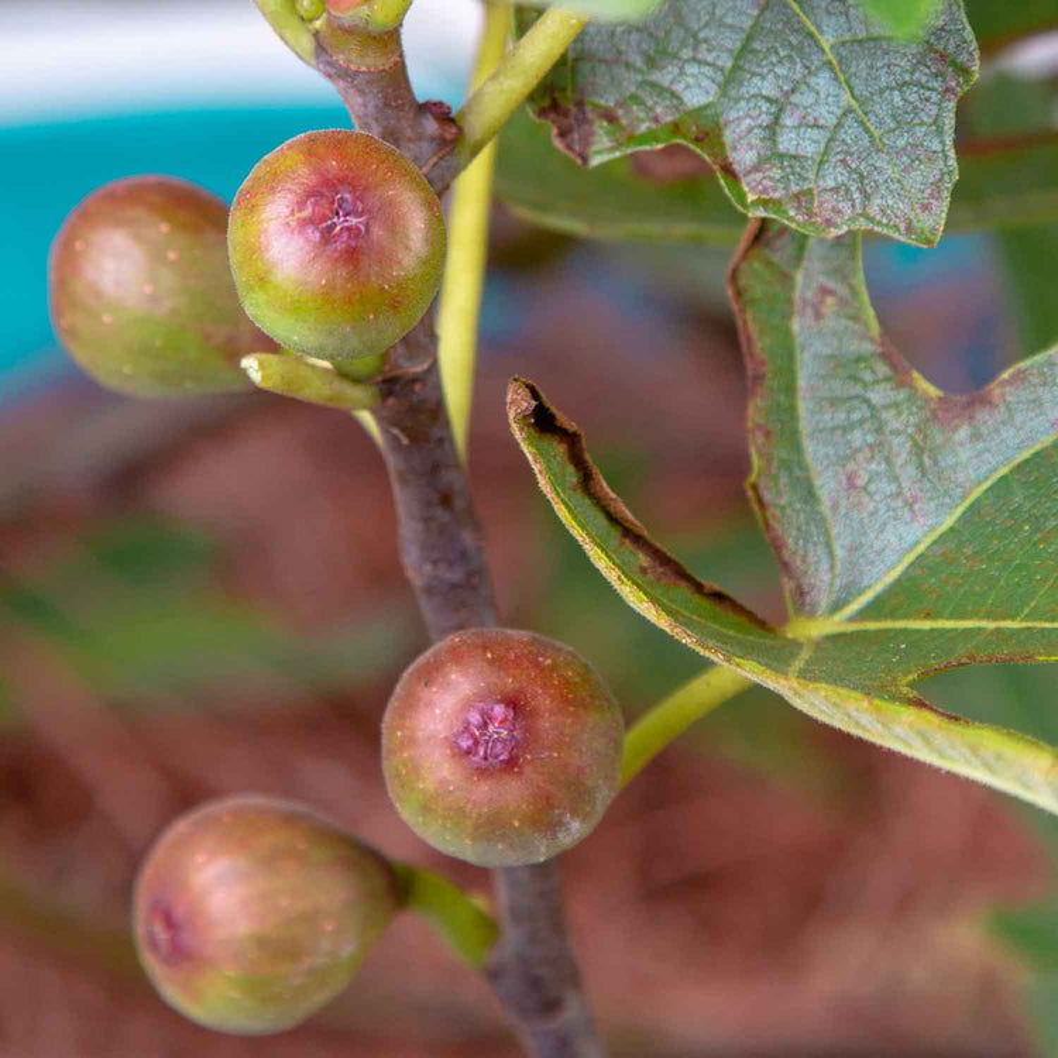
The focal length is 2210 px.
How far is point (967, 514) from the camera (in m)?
0.287
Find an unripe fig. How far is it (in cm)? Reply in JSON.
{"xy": [257, 911], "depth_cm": 29.5}
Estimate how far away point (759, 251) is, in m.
0.303
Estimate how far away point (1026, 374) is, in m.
0.288
